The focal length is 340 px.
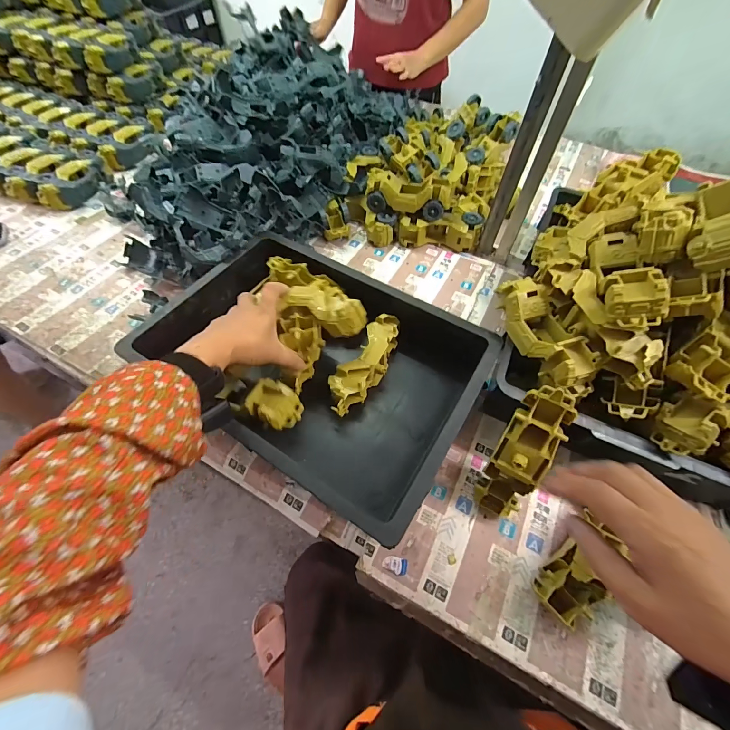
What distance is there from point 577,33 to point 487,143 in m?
0.444

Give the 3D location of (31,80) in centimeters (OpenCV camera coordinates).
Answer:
(-95.6, -81.5, 98.2)

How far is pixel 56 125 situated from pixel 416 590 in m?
1.310

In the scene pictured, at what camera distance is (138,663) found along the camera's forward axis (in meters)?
0.871

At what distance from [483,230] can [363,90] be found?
61.9 cm

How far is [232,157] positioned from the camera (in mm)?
646

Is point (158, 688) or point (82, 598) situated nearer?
point (82, 598)

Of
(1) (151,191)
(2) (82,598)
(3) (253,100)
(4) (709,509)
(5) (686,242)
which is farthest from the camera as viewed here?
(3) (253,100)

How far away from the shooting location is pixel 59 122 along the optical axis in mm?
882

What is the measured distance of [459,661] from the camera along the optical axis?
0.447 metres

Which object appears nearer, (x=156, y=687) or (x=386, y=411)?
(x=386, y=411)

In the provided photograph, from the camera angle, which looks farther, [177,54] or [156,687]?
[177,54]

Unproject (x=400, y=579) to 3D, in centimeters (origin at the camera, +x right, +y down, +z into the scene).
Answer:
(4.2, 25.3, 40.5)

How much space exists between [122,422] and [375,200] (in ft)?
1.923

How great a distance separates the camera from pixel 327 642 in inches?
20.80

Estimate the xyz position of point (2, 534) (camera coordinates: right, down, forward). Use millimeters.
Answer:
(-207, 97, 196)

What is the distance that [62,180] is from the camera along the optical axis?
0.767 meters

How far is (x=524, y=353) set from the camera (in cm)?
44.8

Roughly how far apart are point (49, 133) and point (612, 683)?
4.873ft

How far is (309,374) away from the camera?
1.711 feet

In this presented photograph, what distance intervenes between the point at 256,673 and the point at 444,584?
84.3 cm

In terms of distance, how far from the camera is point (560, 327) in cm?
44.0

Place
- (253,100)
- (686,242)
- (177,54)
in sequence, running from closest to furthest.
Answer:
(686,242) → (253,100) → (177,54)
